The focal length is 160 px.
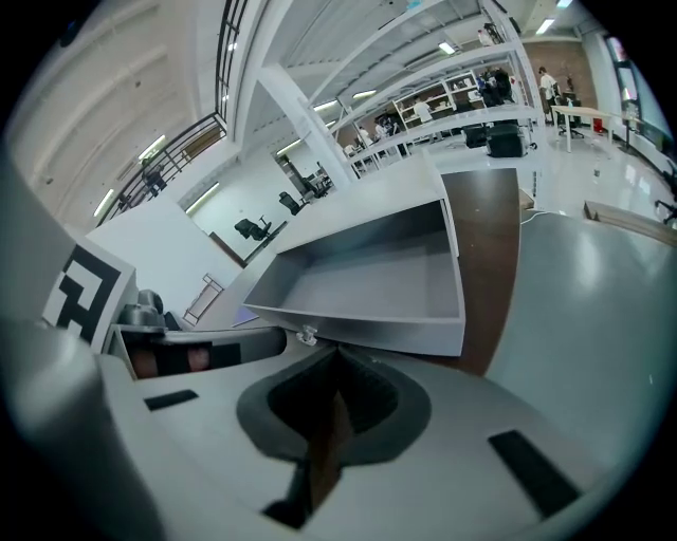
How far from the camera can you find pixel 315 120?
4.954 ft

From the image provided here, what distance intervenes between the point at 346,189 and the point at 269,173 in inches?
220.20

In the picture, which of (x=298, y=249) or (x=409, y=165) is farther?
(x=298, y=249)

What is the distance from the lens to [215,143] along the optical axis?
104.43 inches

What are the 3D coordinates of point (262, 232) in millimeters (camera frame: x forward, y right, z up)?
(4199, -2130, 958)

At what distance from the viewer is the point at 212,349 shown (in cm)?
8.3

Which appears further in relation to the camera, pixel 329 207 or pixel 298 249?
pixel 298 249

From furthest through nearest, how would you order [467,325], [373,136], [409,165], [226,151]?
[373,136]
[226,151]
[409,165]
[467,325]

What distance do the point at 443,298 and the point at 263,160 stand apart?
19.523ft

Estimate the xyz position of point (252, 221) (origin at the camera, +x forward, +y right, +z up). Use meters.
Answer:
(4.468, -2.652, 1.405)

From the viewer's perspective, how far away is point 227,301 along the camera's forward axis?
0.482 metres

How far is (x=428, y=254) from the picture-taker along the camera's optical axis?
154mm

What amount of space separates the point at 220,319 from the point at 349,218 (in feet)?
1.614

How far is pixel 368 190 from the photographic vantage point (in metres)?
0.185

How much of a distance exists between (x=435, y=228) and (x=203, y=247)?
274.5 cm

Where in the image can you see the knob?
(308, 337)

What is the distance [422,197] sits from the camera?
110 millimetres

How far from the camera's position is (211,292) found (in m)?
1.985
